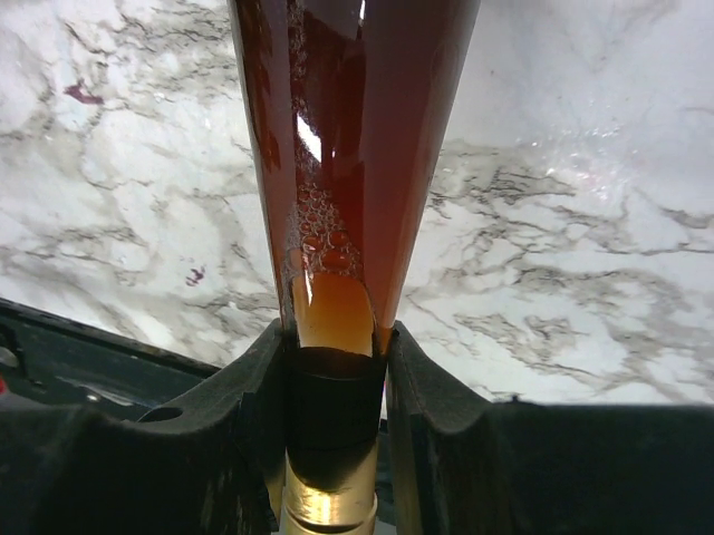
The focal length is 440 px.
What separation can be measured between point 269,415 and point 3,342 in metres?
0.496

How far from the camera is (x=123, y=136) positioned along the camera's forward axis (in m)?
0.272

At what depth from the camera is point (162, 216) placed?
0.297 m

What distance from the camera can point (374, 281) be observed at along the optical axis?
107mm

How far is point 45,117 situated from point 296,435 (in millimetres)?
291

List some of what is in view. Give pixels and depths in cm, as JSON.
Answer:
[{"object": "bottle", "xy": [347, 166], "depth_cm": 8.9}]

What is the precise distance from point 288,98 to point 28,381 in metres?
0.546

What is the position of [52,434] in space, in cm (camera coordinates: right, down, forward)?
(-2.3, 1.3, 3.3)

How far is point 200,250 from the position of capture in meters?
0.304

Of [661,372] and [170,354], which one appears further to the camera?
[170,354]

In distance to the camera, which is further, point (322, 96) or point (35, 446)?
point (322, 96)

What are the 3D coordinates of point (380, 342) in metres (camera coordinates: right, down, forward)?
(0.006, 0.020, 0.119)

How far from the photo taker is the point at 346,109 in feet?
0.277

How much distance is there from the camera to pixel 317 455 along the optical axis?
12.5 centimetres

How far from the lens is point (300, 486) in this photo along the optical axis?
5.18 inches

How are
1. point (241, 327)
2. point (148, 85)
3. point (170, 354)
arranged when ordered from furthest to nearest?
point (170, 354) → point (241, 327) → point (148, 85)

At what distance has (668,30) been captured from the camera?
0.170 m

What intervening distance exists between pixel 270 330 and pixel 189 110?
0.585ft
